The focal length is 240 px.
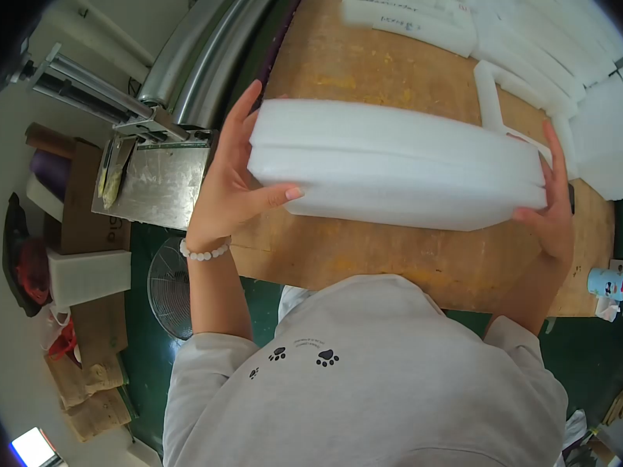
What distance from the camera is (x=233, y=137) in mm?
200

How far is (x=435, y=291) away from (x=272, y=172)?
0.333 meters

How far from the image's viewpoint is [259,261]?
15.42 inches

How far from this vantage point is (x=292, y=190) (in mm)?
210

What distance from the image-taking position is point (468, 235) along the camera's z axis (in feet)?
1.159

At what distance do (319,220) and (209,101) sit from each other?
0.929ft

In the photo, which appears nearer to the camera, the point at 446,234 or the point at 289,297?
the point at 446,234

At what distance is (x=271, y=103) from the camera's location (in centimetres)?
19.3

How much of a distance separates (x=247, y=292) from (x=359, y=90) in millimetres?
960

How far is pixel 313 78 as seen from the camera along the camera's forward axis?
390 mm

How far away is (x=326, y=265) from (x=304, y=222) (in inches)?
3.04

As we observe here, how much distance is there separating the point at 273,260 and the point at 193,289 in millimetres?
152

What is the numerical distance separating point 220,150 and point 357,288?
0.249 meters

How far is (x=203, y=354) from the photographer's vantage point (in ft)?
0.804

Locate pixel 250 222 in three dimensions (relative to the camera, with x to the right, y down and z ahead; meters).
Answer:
(-0.104, -0.019, 0.397)

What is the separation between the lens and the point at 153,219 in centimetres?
31.0

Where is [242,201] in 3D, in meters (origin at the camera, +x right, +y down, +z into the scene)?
(-0.062, -0.029, 0.210)

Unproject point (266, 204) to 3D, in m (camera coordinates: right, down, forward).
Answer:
(-0.041, -0.027, 0.212)

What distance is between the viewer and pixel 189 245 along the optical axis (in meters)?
0.231
